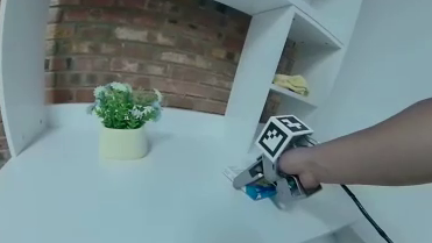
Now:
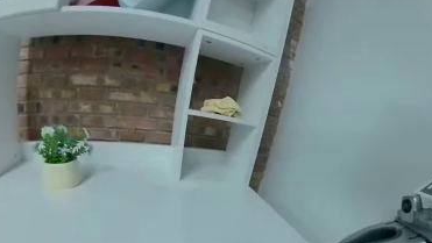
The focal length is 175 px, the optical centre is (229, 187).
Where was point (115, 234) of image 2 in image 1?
[230, 209]
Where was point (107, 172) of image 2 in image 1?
[169, 141]
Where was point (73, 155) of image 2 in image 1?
[142, 119]
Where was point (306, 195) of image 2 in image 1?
hidden
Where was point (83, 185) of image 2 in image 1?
[149, 156]
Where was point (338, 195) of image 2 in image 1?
hidden
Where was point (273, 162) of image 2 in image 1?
hidden
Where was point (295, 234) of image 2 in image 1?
[353, 207]
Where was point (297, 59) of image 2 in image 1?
hidden
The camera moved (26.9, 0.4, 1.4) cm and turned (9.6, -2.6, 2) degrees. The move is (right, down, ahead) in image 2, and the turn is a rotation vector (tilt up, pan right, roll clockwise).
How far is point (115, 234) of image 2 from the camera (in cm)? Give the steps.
Same point in image 1: (230, 209)
Lens distortion: too large to triangulate
Estimated depth ~ 33.9 cm
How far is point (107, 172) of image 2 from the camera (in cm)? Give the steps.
Same point in image 1: (169, 141)
Lens distortion: too large to triangulate
Estimated depth ~ 57.8 cm
